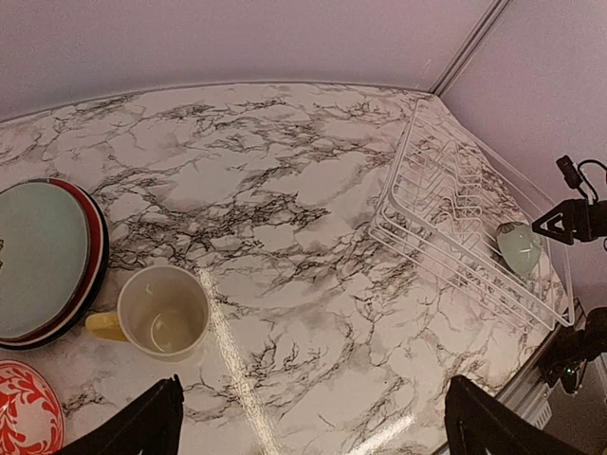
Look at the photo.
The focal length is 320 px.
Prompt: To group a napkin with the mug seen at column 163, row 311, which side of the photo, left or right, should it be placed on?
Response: Left

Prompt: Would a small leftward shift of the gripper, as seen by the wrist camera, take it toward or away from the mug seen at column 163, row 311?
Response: Toward

